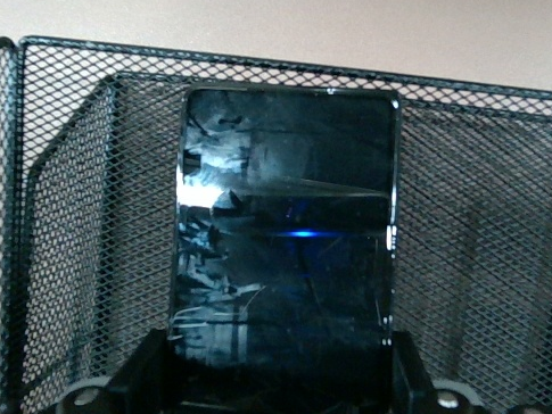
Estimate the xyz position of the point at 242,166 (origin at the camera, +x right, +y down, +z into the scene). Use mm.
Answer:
(-10, -13, 142)

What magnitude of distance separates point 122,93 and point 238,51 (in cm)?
6.1

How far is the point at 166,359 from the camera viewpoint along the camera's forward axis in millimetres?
148

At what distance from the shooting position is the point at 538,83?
204 mm

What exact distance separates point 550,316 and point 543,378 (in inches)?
1.32

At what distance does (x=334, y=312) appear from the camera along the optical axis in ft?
0.46

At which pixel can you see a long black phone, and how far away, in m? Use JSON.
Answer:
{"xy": [286, 232], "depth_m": 0.142}

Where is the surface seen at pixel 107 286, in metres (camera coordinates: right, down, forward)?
(-0.087, 0.041, 0.237)

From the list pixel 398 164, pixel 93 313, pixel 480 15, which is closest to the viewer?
pixel 398 164

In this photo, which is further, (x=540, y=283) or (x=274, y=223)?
(x=540, y=283)

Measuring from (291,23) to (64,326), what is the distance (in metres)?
0.18

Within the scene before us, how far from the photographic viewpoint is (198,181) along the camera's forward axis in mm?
144

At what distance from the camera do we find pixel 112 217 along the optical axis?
0.23 meters

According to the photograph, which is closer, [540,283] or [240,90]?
[240,90]

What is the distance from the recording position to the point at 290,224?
0.14 metres

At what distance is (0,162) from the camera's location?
155 mm

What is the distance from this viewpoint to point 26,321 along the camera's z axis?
175 millimetres

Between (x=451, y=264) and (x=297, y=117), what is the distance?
0.13 meters
